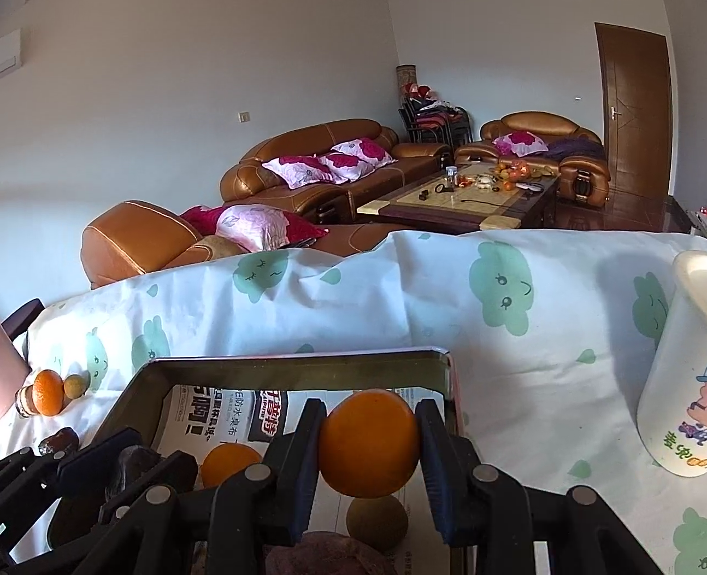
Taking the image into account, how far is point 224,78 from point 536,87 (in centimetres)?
330.2

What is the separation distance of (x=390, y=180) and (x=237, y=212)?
5.100 ft

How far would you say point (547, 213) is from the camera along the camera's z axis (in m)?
1.72

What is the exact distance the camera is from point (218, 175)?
8.058 ft

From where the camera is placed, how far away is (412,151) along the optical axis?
3.22 m

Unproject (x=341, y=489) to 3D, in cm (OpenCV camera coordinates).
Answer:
(-0.4, 6.4, 9.3)

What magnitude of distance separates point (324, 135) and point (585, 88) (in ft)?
9.89

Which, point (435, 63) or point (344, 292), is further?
point (435, 63)

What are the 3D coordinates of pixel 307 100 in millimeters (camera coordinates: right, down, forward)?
(-466, -1862, 2938)

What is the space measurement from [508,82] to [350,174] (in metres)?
2.55

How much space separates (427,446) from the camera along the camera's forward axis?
0.301 ft

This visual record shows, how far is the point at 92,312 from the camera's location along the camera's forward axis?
0.28 m

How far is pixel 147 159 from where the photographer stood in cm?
197.0

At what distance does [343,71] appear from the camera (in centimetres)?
317.8

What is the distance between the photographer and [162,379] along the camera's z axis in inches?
8.05

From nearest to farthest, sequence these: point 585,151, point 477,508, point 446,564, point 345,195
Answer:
point 477,508 < point 446,564 < point 345,195 < point 585,151

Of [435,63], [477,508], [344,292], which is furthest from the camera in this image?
[435,63]

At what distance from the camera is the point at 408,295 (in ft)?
0.69

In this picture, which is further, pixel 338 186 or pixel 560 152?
pixel 560 152

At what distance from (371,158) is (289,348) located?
2828 millimetres

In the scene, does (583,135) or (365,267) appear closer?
(365,267)

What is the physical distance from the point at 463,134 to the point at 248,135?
252.5cm

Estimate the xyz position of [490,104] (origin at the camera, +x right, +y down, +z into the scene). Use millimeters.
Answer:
(1628, -2298, 3438)
